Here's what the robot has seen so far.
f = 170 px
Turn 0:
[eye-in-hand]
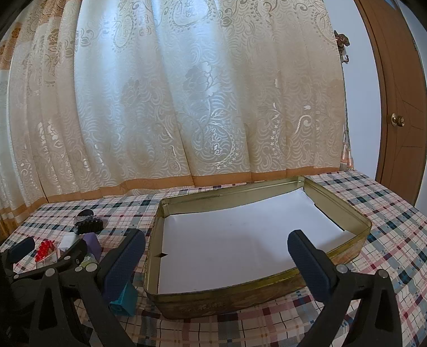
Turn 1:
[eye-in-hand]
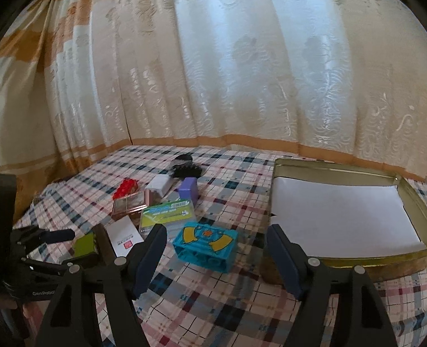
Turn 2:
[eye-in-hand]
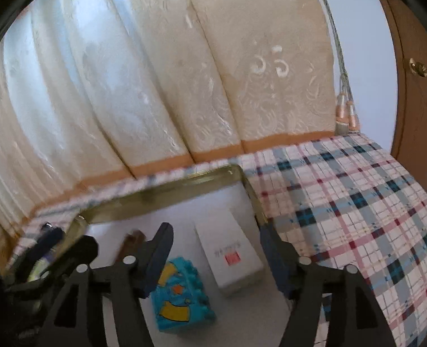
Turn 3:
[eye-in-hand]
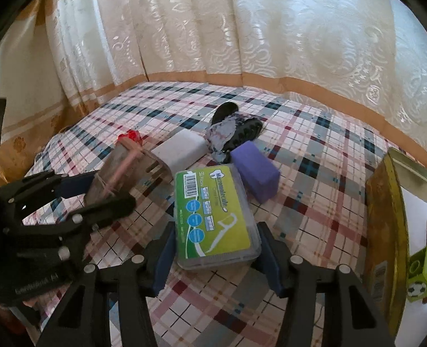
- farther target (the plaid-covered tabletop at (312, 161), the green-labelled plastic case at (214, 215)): the plaid-covered tabletop
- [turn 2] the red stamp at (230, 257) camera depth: 133mm
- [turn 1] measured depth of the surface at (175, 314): 122mm
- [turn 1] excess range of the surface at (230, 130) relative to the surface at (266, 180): 146mm
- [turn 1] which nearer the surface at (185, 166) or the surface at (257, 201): the surface at (257, 201)
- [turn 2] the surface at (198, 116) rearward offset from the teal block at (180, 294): 171mm
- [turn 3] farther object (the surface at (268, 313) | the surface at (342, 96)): the surface at (342, 96)
